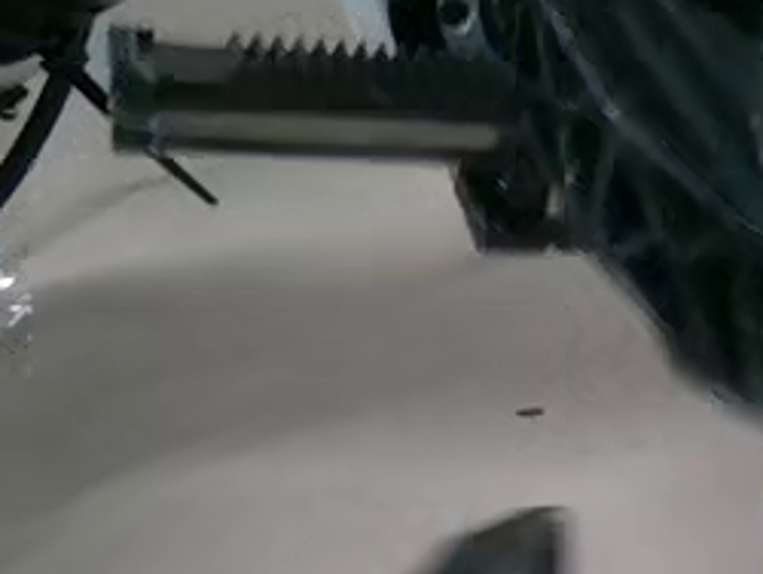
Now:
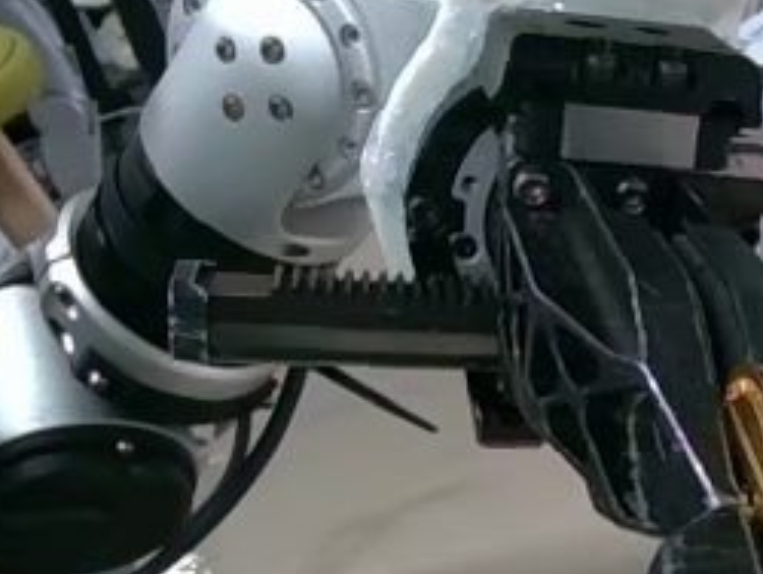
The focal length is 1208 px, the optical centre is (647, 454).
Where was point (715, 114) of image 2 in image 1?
moved
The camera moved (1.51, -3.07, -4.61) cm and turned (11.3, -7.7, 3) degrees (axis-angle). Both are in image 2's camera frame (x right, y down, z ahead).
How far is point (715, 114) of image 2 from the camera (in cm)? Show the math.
Same point in image 1: it moved, so can't triangulate
Depth ≈ 15.9 cm
